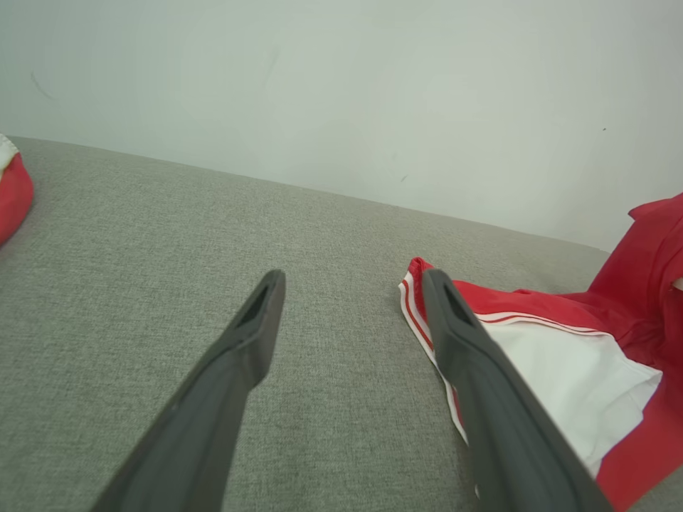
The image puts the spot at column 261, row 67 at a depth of 0.504 m.
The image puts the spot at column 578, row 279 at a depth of 0.417 m.
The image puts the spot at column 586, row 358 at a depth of 0.236 m.
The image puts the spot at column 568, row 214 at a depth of 0.748 m.
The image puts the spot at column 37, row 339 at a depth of 0.167 m.
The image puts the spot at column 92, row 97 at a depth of 0.482 m.
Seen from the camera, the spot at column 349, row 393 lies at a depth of 0.192 m.
